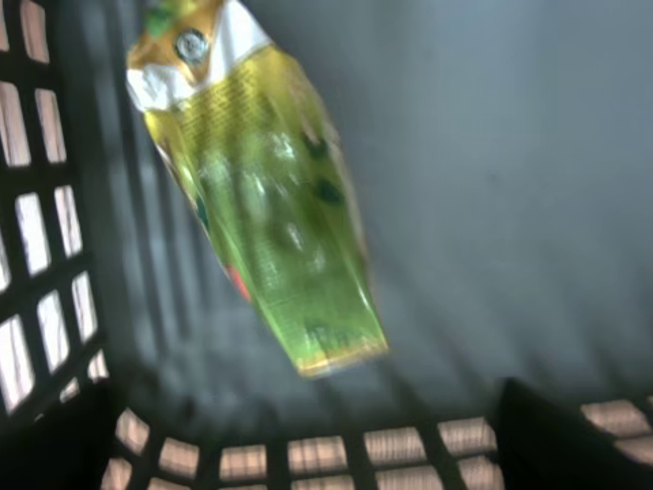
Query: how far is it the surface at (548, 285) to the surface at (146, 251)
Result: 195 mm
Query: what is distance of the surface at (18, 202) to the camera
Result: 134 mm
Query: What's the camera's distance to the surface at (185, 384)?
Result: 212 mm
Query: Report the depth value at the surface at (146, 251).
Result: 194 mm
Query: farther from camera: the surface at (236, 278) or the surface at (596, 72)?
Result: the surface at (596, 72)
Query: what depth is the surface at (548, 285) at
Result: 226 mm
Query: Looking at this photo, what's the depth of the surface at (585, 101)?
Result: 207 mm
